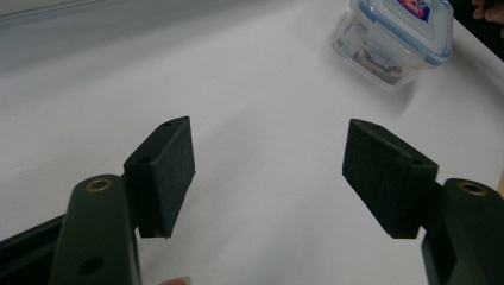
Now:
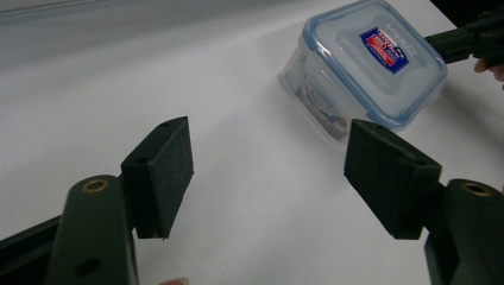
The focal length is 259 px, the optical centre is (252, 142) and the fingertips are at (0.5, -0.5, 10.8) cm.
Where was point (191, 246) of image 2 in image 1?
[194, 245]
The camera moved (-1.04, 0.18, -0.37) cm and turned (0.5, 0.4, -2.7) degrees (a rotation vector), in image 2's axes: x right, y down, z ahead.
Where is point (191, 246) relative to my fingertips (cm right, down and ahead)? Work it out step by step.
In image 1: (194, 245)
Lens distortion: small
Corrected for the turn = (194, 245) rotated by (-0.5, -0.4, 2.7) degrees = (187, 245)
Shift in x = 187 - 191 = -4 px, too small to triangulate
Depth by eye ≈ 13.0 cm
Right of the camera = (x - centre x) × depth / focal length = (191 - 252) × 13.0 / 259 = -3.1 cm
Down from the camera = (y - centre y) × depth / focal length = (246 - 142) × 13.0 / 259 = 5.2 cm
Offset = (right, down, depth) - fingertips = (-3.1, 5.2, 13.0) - (0.5, -0.5, 10.8) = (-3.6, 5.7, 2.2) cm
Between the fingers? no
